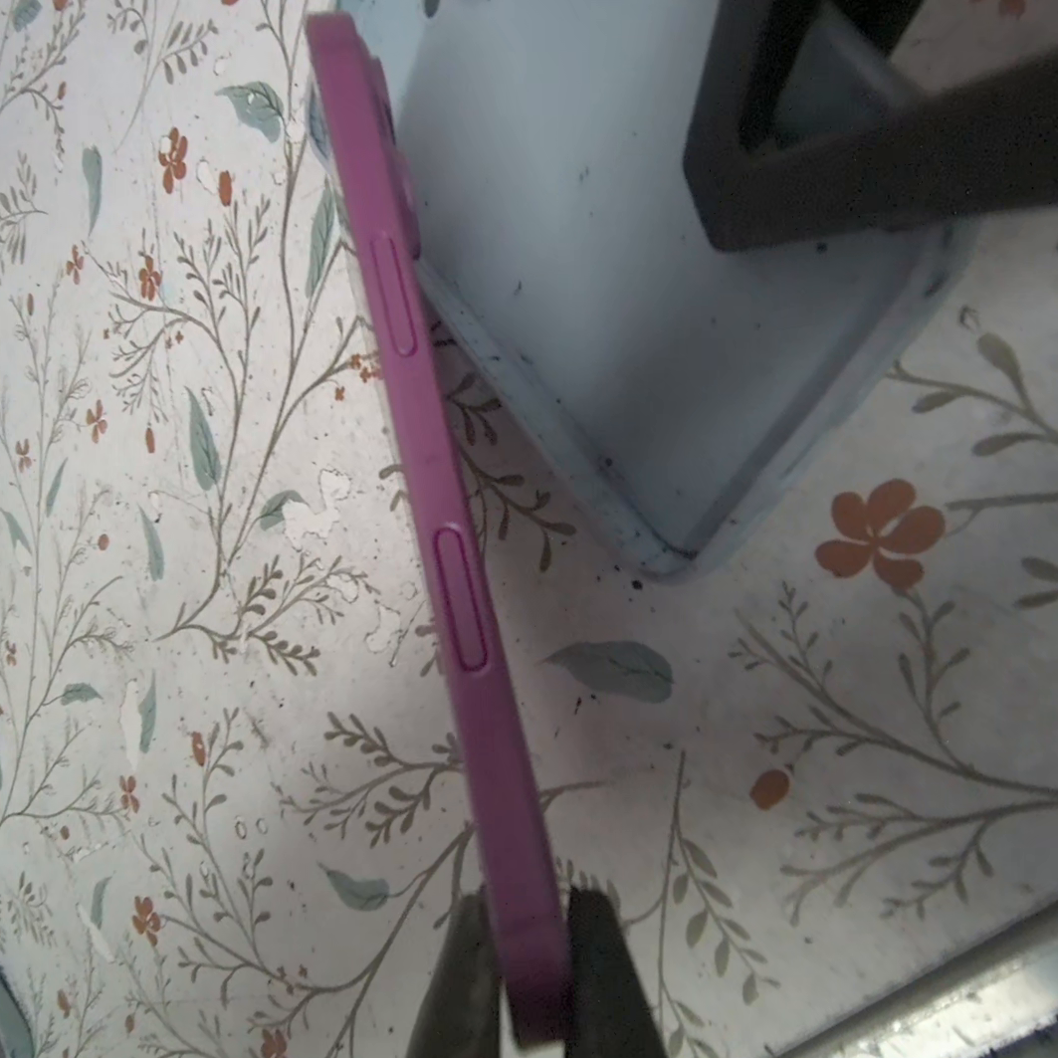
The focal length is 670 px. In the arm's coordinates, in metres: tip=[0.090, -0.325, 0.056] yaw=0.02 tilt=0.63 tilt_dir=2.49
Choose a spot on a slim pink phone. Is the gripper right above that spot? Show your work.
Slim pink phone: pixel (540, 937)
Spot straight below the gripper: (667, 785)
Error right in the picture ≈ 0.009 m (as if seen from straight overhead; perspective puts the point's pixel left of the landing spot)
Error up in the picture ≈ 0.011 m (as if seen from straight overhead; perspective puts the point's pixel below the landing spot)
Picture right, in the arm's axes = (cos(yaw), sin(yaw)) = (cos(0.02), sin(0.02)) = (1.000, 0.020)
Picture up, in the arm's axes = (-sin(yaw), cos(yaw)) = (-0.020, 1.000)
Move = error right · picture right + error up · picture up = 0.009 · (1.000, 0.020) + 0.011 · (-0.020, 1.000) = (0.009, 0.011) m
Goal = tip + move = (0.090, -0.325) + (0.009, 0.011) = (0.099, -0.314) m
Length of the move = √(0.009² + 0.011²) = 0.014 m
Lined up (within 0.02 m)? 0.014 < 0.02, so yes
